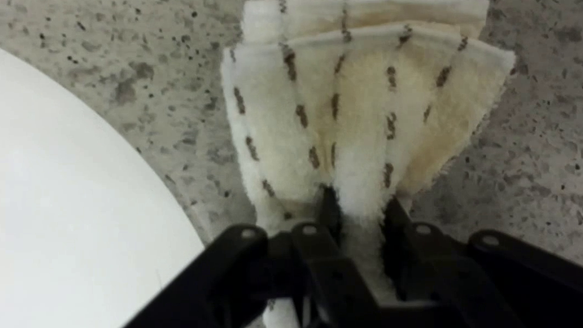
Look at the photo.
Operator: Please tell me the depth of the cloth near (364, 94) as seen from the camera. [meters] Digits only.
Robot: 0.144
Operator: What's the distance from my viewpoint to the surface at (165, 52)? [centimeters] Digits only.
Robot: 17.7
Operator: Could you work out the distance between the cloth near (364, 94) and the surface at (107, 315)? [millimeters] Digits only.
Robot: 145
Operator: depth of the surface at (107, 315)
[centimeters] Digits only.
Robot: 17.5
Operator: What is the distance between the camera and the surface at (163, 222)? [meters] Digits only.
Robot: 0.176
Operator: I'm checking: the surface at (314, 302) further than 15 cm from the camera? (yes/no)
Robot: No.
